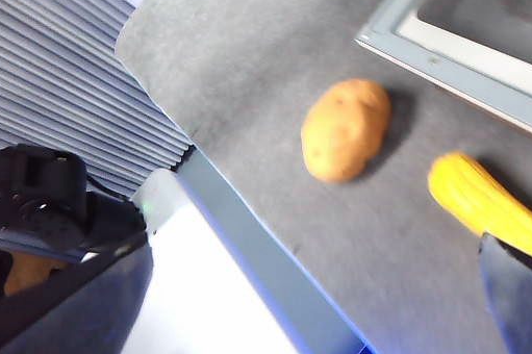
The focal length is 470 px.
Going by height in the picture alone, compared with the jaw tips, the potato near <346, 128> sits higher.
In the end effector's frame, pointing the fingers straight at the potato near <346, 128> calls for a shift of 2.3 cm right and 4.3 cm down.
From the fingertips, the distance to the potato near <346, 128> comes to 24.0 cm.
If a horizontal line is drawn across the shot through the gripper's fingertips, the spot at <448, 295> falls below it.
